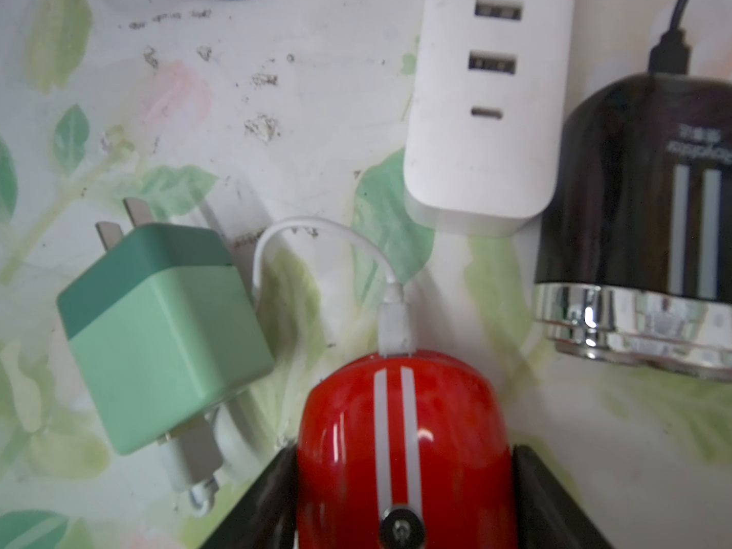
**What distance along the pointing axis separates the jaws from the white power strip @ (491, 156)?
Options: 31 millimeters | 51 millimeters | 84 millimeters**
31 millimeters

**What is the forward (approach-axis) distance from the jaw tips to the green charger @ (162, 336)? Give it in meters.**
0.010 meters

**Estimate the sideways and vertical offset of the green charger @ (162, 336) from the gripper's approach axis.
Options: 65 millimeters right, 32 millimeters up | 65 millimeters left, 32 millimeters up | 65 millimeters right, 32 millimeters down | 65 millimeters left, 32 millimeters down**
65 millimeters left, 32 millimeters up

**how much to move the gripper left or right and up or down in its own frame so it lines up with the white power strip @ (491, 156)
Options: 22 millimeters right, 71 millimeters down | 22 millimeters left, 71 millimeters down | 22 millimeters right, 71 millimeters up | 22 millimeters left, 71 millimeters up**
22 millimeters right, 71 millimeters up

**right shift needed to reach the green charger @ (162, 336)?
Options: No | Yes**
No

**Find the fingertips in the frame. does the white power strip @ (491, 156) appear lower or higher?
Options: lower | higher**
higher

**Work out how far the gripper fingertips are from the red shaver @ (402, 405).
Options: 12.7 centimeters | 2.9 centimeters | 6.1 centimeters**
2.9 centimeters

